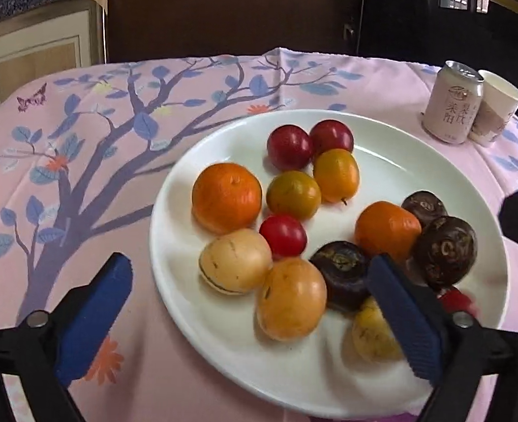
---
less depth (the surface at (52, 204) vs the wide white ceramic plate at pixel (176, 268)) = the wide white ceramic plate at pixel (176, 268)
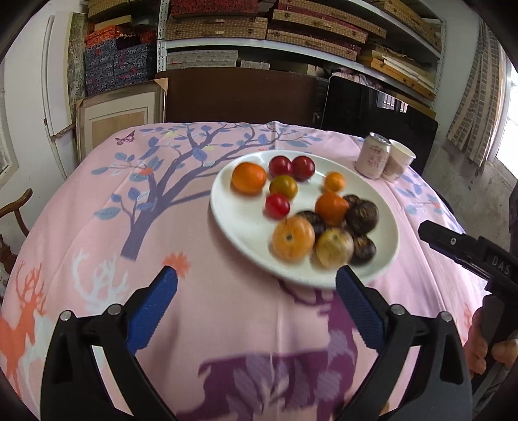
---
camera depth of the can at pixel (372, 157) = 35.3 cm
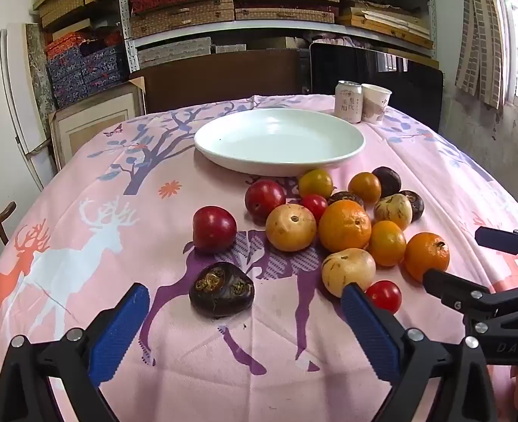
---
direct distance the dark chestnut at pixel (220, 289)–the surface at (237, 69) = 118.5 cm
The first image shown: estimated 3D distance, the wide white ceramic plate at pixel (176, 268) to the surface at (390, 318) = 11.7 cm
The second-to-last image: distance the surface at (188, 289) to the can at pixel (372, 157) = 40.4 cm
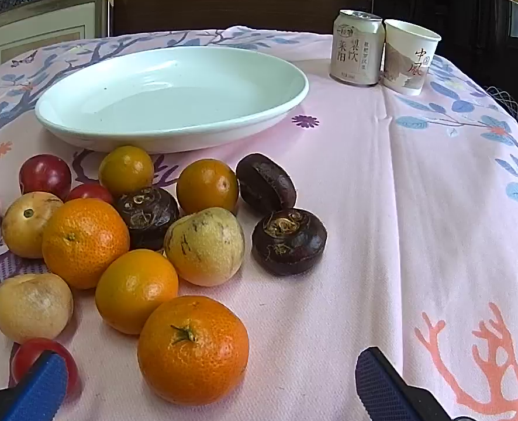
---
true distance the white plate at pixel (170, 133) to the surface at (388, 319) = 17.0 cm
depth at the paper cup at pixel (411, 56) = 37.9 cm
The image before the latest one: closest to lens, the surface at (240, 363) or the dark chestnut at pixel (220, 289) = the surface at (240, 363)
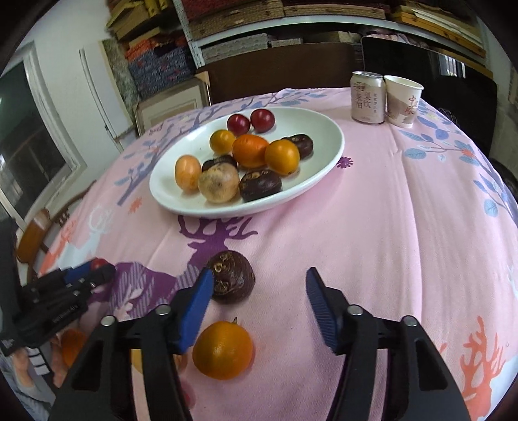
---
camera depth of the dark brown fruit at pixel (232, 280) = 13.4 cm
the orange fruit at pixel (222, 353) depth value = 9.5 cm
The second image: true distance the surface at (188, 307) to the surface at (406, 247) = 30.8 cm
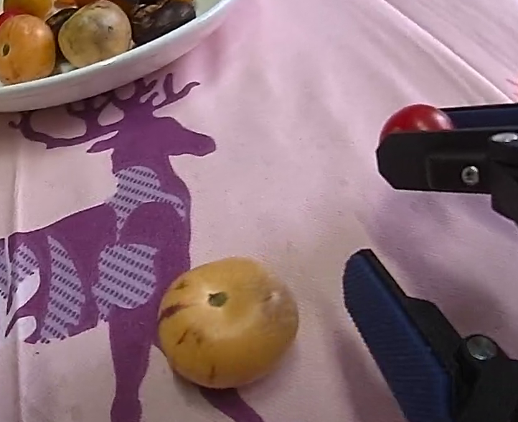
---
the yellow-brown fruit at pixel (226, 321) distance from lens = 12.2 cm
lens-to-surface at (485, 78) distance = 21.7 cm
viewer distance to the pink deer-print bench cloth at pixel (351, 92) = 22.1 cm
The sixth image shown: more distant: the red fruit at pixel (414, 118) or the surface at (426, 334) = the red fruit at pixel (414, 118)
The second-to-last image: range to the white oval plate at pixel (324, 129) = 24.2 cm
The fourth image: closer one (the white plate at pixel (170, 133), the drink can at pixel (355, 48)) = the white plate
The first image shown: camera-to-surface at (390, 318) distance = 9.4 cm
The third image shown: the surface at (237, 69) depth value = 104.2 cm
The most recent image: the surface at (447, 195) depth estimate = 17.7 cm
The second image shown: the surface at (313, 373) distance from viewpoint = 12.6 cm
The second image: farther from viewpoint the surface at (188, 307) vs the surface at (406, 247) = the surface at (406, 247)
